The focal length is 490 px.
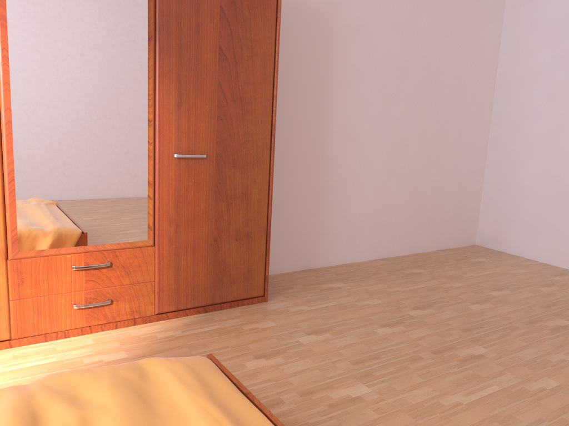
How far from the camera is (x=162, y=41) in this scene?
7.98ft

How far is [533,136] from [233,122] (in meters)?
2.98

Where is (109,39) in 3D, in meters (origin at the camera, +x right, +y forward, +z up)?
(-0.81, 2.29, 0.81)

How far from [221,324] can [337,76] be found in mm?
2002

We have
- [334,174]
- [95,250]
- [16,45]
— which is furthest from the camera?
[334,174]

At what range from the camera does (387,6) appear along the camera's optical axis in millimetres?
3755

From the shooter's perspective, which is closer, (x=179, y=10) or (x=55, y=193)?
(x=55, y=193)

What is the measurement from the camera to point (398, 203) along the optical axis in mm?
4208

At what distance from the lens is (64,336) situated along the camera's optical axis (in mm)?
2428

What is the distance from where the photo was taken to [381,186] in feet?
13.3

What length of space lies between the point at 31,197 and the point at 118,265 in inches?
21.0

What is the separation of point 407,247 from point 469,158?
106cm

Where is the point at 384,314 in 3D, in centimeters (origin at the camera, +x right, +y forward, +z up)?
(60, 296, -61)

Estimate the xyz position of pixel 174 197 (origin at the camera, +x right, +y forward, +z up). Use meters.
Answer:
(-0.58, 2.61, 0.08)

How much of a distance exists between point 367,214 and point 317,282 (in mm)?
839

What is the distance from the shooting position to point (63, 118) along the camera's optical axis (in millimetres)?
2247

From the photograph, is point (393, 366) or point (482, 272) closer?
point (393, 366)

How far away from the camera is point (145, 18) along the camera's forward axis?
2.36m

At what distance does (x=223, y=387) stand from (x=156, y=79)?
1606 mm

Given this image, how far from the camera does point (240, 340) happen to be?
2507 mm

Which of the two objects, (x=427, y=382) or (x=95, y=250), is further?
(x=95, y=250)

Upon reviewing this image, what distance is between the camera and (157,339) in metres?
2.48

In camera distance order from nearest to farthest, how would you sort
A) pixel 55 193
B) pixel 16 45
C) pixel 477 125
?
pixel 16 45 → pixel 55 193 → pixel 477 125
